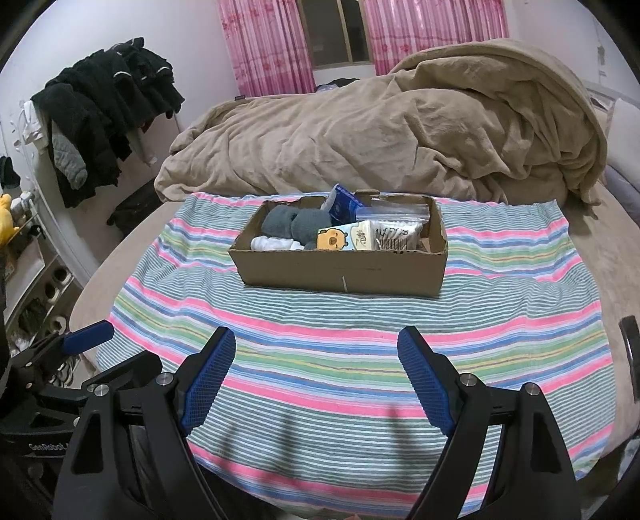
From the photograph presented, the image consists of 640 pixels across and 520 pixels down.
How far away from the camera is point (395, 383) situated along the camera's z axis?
0.651ft

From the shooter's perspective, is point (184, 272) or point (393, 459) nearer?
point (393, 459)

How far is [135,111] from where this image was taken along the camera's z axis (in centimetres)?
100.9

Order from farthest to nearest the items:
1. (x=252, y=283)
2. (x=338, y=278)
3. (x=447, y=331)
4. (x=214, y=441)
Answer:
1. (x=252, y=283)
2. (x=338, y=278)
3. (x=447, y=331)
4. (x=214, y=441)

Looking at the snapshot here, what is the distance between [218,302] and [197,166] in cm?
47.8

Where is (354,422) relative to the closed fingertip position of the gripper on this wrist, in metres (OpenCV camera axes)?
(0.031, 0.101, 0.048)

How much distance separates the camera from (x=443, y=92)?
347mm

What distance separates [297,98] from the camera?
0.68 m

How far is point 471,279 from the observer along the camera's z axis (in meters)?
0.27

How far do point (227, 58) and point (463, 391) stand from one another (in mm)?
3342

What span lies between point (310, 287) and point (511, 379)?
25.6 cm

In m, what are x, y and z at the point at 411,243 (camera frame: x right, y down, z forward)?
(0.105, -0.021, 0.258)

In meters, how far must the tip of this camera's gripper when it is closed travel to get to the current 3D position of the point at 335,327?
0.14

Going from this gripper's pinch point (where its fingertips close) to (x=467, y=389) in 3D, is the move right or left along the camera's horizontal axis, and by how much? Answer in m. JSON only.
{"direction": "right", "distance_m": 0.050}

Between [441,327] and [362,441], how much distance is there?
142mm

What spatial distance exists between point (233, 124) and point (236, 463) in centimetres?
77.0

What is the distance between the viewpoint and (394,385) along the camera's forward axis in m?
0.20

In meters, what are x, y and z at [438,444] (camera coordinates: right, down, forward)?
(0.104, 0.155, 0.148)

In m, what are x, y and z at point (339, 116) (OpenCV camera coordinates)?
(0.049, -0.308, 0.454)

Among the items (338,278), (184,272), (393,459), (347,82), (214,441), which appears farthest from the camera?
(347,82)

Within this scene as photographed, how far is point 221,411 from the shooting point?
0.20m

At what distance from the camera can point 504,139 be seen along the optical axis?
31.1 cm

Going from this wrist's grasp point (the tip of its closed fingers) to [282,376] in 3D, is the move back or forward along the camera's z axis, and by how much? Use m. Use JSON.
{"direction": "forward", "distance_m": 0.089}

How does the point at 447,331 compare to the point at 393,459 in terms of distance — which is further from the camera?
the point at 447,331

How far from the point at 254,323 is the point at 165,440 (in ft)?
0.78

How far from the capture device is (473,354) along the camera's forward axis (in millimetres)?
198

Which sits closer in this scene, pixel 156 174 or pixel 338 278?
pixel 338 278
